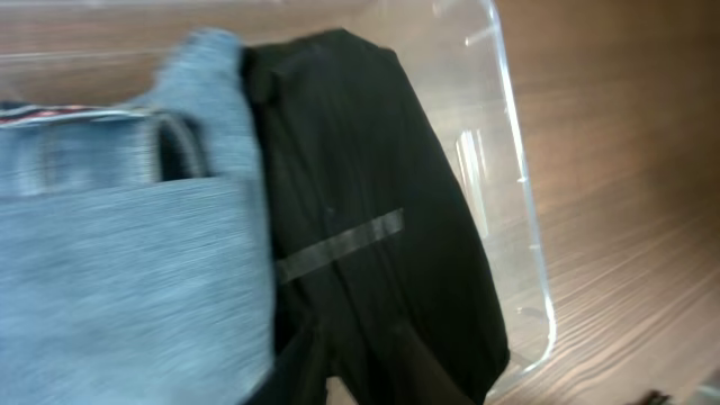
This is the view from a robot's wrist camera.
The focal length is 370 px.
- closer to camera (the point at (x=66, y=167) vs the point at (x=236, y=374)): point at (x=66, y=167)
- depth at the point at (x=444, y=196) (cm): 24.6
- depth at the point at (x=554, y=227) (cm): 46.7
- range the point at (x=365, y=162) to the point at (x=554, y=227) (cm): 35.2
